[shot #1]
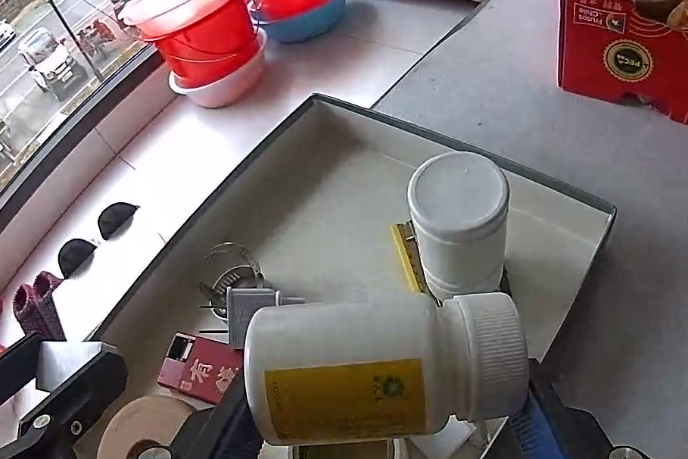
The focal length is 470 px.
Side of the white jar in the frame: right.
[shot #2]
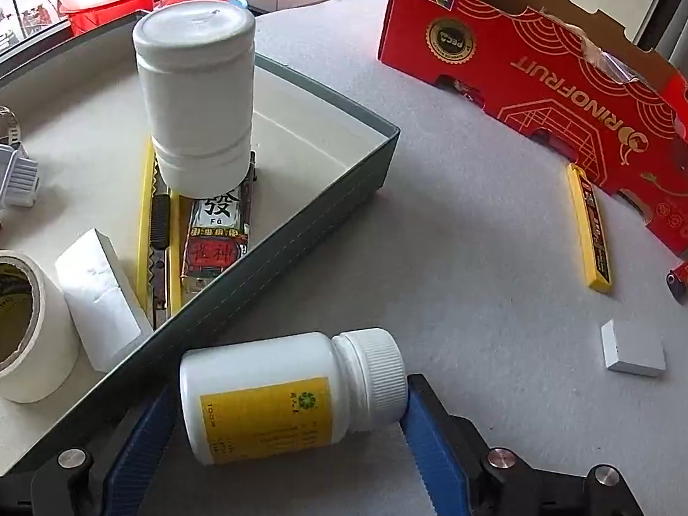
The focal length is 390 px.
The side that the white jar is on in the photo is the left.
